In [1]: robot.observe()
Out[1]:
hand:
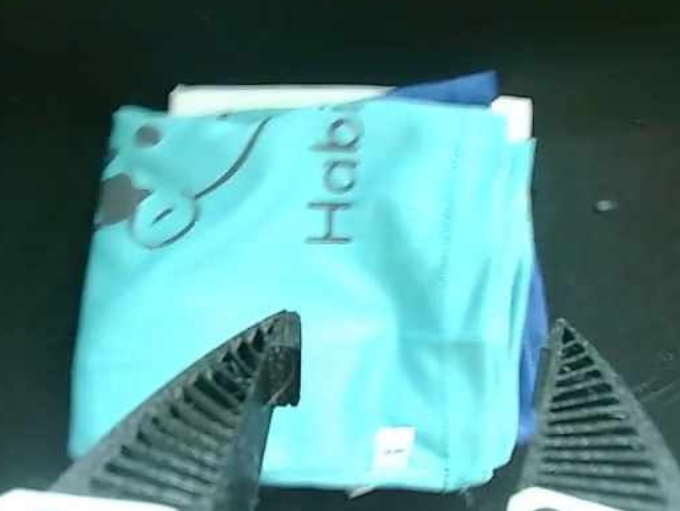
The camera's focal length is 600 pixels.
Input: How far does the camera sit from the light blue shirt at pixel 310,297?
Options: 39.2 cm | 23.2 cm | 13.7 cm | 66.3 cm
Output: 23.2 cm
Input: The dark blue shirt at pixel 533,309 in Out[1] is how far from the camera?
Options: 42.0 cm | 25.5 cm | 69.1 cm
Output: 25.5 cm
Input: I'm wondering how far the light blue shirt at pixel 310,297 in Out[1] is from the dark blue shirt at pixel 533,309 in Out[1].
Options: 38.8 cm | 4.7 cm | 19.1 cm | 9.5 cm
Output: 9.5 cm
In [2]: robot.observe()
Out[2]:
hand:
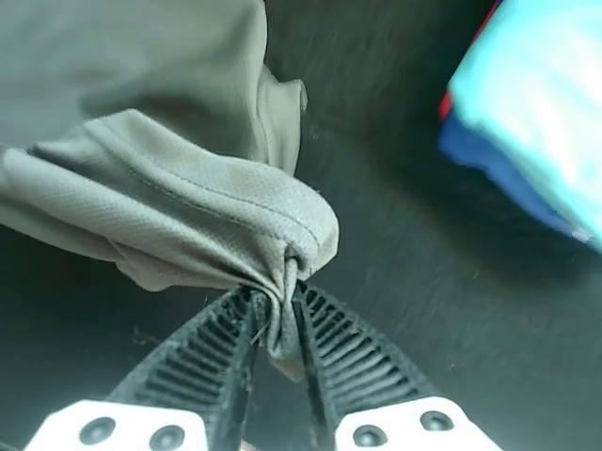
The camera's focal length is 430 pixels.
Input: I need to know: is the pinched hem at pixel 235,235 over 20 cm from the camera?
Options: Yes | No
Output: No
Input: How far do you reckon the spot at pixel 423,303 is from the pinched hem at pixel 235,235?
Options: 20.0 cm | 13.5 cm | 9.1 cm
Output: 20.0 cm
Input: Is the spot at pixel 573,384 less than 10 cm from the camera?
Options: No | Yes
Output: No
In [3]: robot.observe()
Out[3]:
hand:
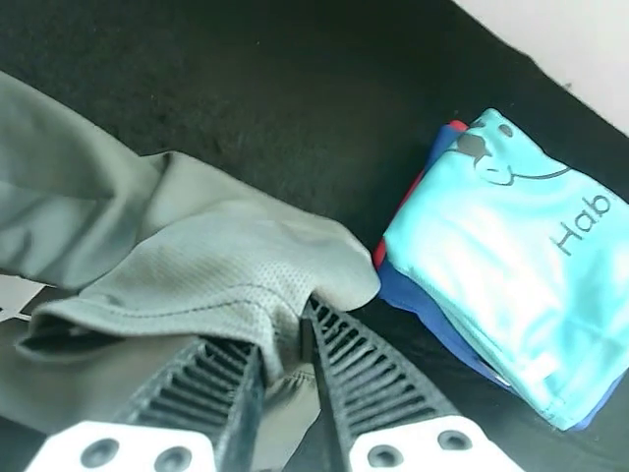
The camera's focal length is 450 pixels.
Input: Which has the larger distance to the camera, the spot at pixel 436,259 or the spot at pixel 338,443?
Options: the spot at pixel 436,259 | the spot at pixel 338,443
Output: the spot at pixel 436,259
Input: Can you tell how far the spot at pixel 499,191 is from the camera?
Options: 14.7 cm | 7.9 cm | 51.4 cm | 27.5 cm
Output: 27.5 cm
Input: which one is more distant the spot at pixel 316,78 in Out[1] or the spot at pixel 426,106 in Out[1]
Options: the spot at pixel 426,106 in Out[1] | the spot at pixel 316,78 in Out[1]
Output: the spot at pixel 316,78 in Out[1]
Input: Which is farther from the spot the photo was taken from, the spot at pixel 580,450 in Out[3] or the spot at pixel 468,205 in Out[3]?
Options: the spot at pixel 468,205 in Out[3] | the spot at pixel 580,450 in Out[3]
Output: the spot at pixel 580,450 in Out[3]
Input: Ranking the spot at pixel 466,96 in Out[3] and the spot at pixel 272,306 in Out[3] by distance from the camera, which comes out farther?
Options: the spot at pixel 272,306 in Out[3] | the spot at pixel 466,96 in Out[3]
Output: the spot at pixel 466,96 in Out[3]
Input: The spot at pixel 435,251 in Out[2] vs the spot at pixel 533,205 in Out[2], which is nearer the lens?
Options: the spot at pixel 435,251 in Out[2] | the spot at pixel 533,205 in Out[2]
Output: the spot at pixel 533,205 in Out[2]
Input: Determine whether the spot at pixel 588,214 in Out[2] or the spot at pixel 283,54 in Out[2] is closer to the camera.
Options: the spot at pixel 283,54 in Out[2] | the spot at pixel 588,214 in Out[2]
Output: the spot at pixel 588,214 in Out[2]
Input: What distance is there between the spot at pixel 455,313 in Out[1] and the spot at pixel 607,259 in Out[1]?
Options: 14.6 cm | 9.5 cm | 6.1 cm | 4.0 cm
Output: 14.6 cm
